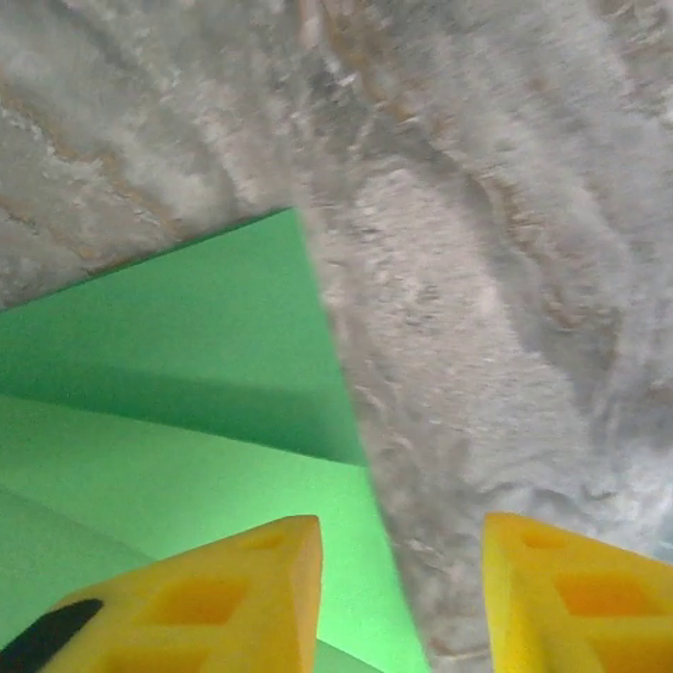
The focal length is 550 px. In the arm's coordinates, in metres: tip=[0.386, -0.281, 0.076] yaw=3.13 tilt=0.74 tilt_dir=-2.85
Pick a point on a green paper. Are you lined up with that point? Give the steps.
Green paper: pixel (202, 337)
Spot straight below the gripper: (238, 433)
Gap right in the image: about -0.007 m
Gap up in the image: about 0.026 m
Image right, in the arm's axes = (cos(yaw), sin(yaw)) = (cos(3.13), sin(3.13)) = (-1.000, 0.012)
Image up, in the arm's axes = (-sin(yaw), cos(yaw)) = (-0.012, -1.000)
Move = gap right * image right + gap up * image up = -0.007 * (-1.000, 0.012) + 0.026 * (-0.012, -1.000) = (0.007, -0.026) m
Target = tip + move = (0.386, -0.281) + (0.007, -0.026) = (0.393, -0.307) m
Length of the move = sqrt(0.007^2 + (-0.026)^2) = 0.027 m
Lined up (within 0.02 m)? 0.027 >= 0.02, so no
